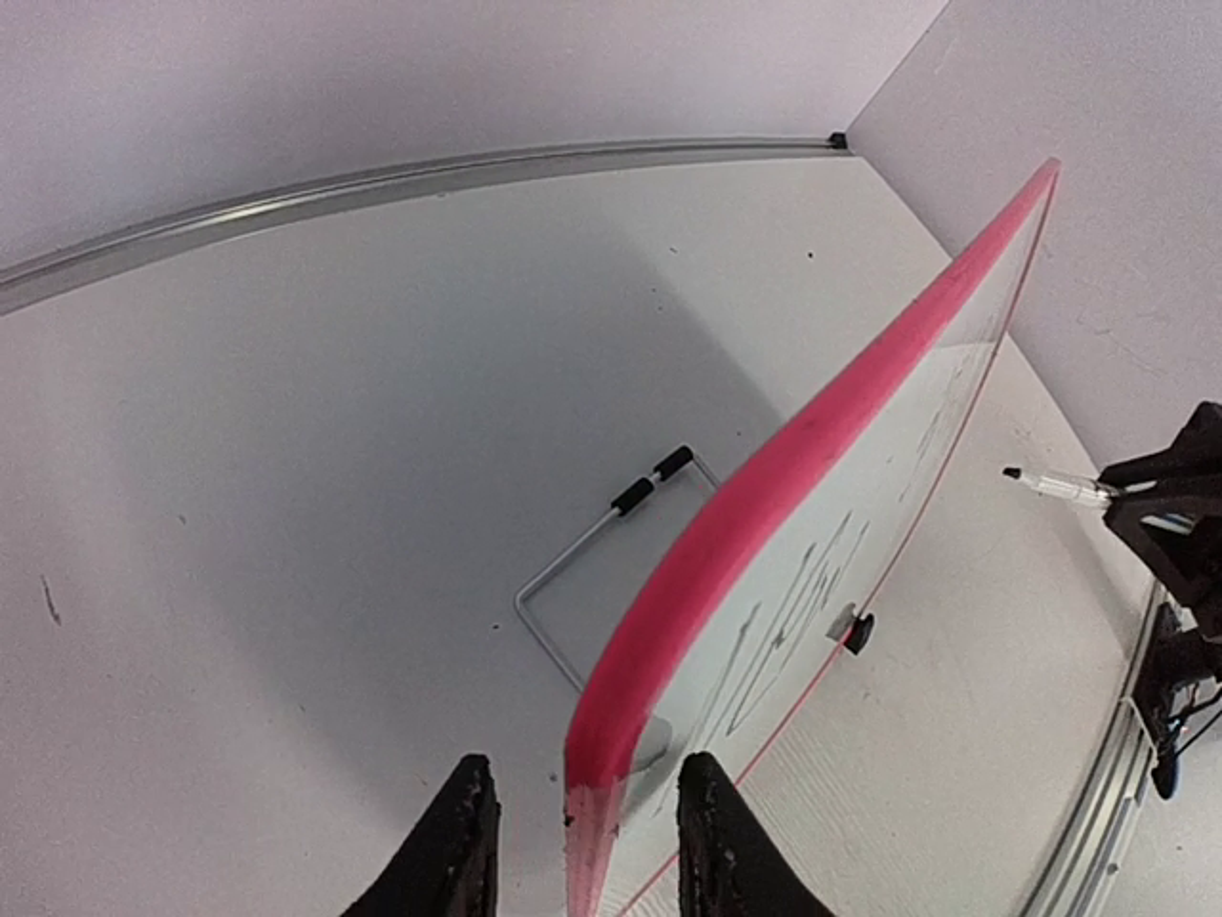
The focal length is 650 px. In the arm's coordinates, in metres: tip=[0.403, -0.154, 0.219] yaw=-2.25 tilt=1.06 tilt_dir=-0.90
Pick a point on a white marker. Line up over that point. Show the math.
White marker: at (1083, 491)
Spot straight below the gripper: (425, 798)
Error right in the image ~ 0.192 m
Error up in the image ~ 0.085 m
Image right, in the arm's axes = (cos(yaw), sin(yaw)) = (cos(-2.25), sin(-2.25)) = (-0.628, -0.778)
Image up, in the arm's axes = (-sin(yaw), cos(yaw)) = (0.778, -0.628)
Move = error right * image right + error up * image up = 0.192 * (-0.628, -0.778) + 0.085 * (0.778, -0.628) = (-0.054, -0.203) m
Target = tip + move = (0.403, -0.154) + (-0.054, -0.203) = (0.349, -0.357) m
Distance to move = sqrt((-0.054)**2 + (-0.203)**2) = 0.210 m
Lined up before moving (within 0.02 m)? 0.210 >= 0.02, so no
